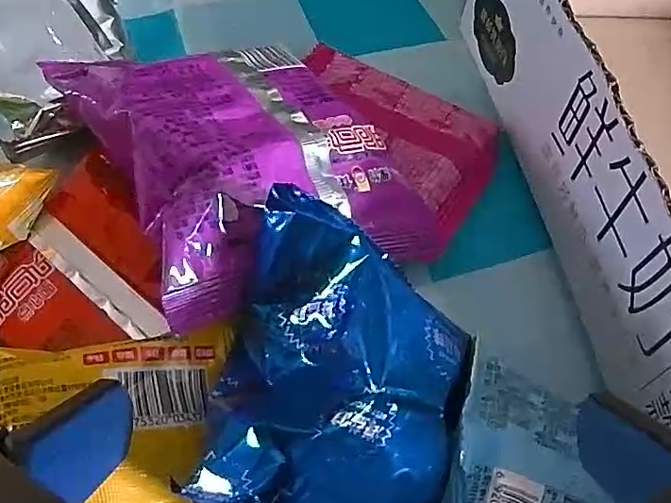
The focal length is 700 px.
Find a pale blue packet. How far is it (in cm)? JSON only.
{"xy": [520, 458], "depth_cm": 17.3}
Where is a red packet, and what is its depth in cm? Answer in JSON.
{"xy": [48, 288], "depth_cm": 18.6}
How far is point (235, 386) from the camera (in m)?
0.163
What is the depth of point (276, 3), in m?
0.313
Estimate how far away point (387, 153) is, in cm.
21.7
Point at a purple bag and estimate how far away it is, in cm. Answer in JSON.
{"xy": [190, 165], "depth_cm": 18.0}
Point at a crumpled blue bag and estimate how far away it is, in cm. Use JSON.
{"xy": [350, 392], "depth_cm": 15.2}
